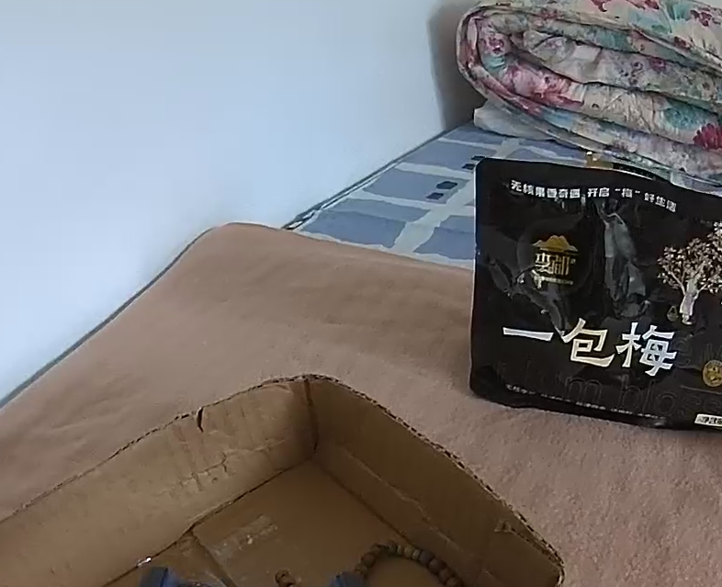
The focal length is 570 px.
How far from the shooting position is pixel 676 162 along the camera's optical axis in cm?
88.5

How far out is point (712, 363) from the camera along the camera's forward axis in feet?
0.980

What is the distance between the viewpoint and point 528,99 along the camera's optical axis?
37.37 inches

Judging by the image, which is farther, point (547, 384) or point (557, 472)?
point (547, 384)

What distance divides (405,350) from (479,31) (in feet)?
2.459

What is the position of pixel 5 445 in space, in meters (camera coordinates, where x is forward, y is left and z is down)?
(0.321, 0.242, 0.095)

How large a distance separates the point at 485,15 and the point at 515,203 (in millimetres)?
751

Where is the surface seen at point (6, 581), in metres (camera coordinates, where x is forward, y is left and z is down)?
(0.192, 0.158, 0.125)

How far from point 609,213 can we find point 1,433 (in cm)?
41.7

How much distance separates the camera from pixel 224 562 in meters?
0.237

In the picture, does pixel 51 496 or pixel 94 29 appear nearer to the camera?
pixel 51 496

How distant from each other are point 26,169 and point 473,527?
1.284ft

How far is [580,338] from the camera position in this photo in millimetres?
317

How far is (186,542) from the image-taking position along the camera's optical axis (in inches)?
9.84

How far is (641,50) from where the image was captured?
0.821m

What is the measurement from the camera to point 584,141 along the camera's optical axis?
94.2 cm

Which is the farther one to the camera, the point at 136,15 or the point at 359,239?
the point at 359,239

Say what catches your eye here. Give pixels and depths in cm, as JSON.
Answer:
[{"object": "black snack bag", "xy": [644, 321], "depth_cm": 30.9}, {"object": "open cardboard box", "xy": [433, 458], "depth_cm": 22.7}]
